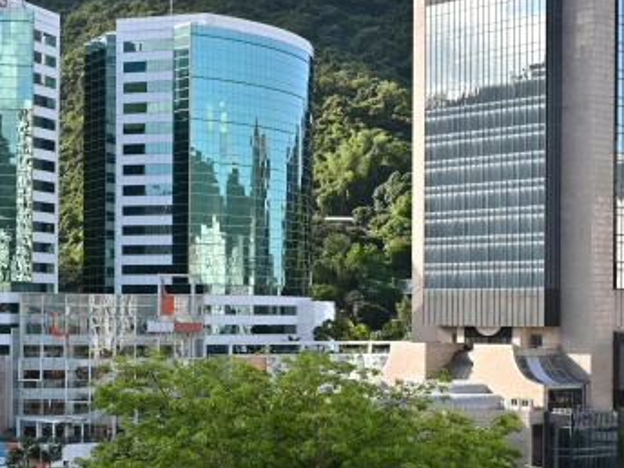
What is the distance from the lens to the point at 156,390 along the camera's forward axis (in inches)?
1813

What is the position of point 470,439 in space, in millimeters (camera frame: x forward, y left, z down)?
(46161, -5205, 6791)

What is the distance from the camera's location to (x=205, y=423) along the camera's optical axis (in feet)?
141

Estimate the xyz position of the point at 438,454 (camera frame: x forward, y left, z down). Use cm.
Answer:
(4409, -396, 696)

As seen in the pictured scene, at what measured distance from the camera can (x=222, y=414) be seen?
142ft

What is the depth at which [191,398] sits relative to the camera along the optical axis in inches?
1743

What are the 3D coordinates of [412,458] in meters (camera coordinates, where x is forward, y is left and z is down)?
(43.89, -3.16, 7.05)

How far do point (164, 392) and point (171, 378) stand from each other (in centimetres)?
150

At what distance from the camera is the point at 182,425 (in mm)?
43642

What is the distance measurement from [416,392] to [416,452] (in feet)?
18.2

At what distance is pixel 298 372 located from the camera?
44699 mm

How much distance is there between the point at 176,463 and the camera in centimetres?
4235

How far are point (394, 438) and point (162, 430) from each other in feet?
24.3

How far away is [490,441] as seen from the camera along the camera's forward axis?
4678cm

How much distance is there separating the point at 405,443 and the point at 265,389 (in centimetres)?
474

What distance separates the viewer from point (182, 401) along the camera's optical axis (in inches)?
1748
